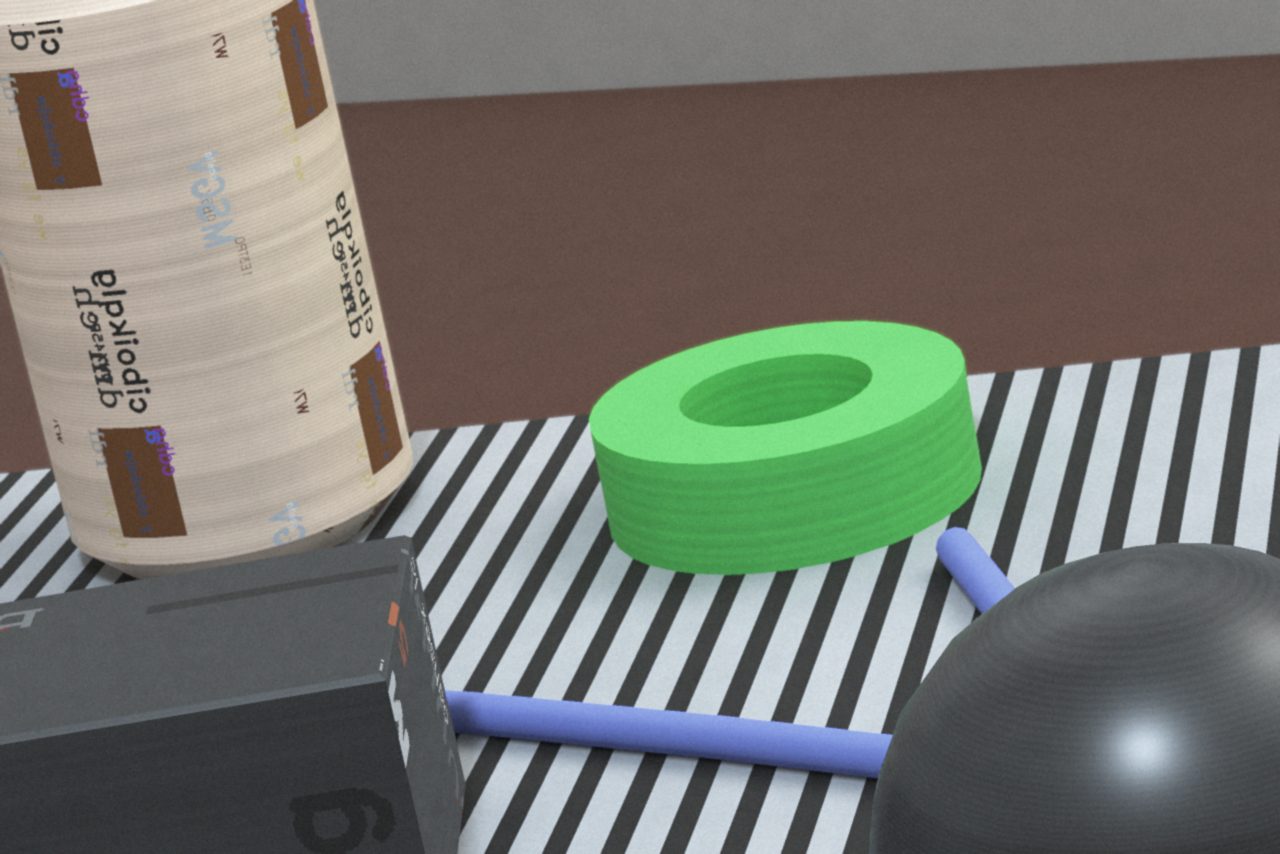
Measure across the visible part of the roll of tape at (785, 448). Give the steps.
Physical size ≈ 6.1 cm
Opposite edges: (601, 482), (972, 414)
Size in the image = √((972 − 601)² + (482 − 414)²) = 377 px
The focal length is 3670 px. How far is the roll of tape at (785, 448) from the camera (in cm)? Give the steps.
Depth = focal length × physical size ÷ size in the image = 3670 × 6.1 ÷ 377 = 59.4 cm
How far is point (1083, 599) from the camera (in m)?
0.377
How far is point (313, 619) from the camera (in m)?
0.482
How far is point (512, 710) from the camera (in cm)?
52.9
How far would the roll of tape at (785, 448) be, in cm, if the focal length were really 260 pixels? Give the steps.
Depth = focal length × physical size ÷ size in the image = 260 × 6.1 ÷ 377 = 4.2 cm
